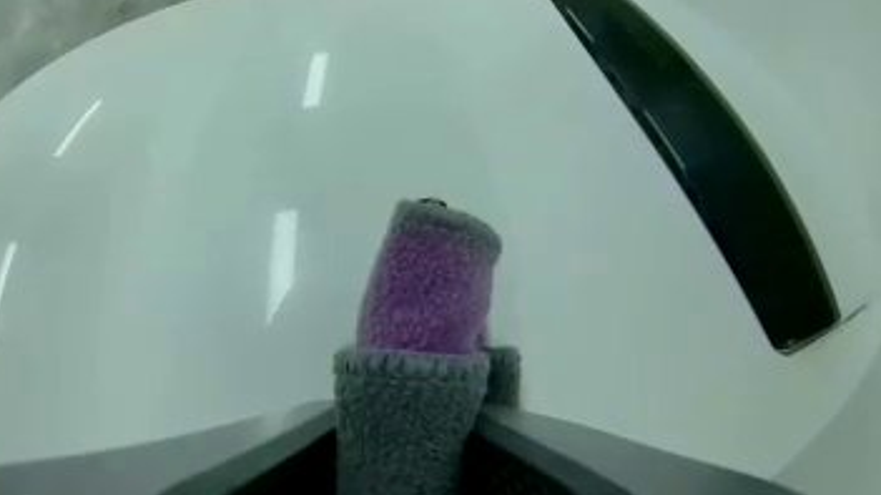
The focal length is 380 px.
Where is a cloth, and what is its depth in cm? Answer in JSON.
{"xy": [432, 277], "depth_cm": 9.1}
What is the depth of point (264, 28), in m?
0.23
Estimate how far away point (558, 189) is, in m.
0.17
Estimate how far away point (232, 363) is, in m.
0.13
